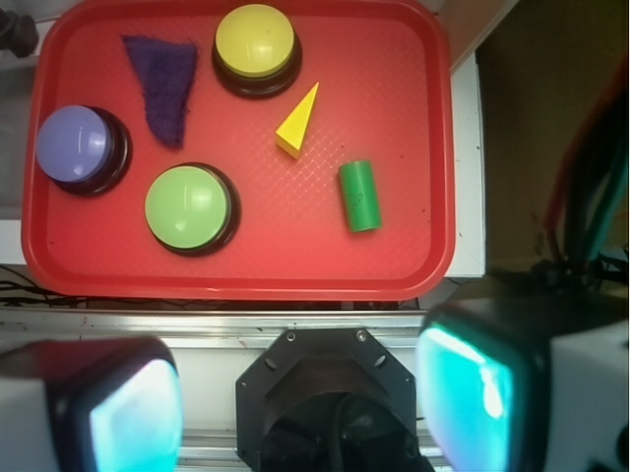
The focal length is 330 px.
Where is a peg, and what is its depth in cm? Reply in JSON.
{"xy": [360, 196], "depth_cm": 28.3}
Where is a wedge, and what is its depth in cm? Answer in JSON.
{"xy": [298, 123], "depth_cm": 27.9}
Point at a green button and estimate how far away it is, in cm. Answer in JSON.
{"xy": [190, 206], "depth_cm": 27.0}
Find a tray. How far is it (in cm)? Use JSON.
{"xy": [246, 281], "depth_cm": 30.1}
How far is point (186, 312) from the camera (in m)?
0.293
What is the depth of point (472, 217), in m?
0.313
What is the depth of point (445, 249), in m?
0.296
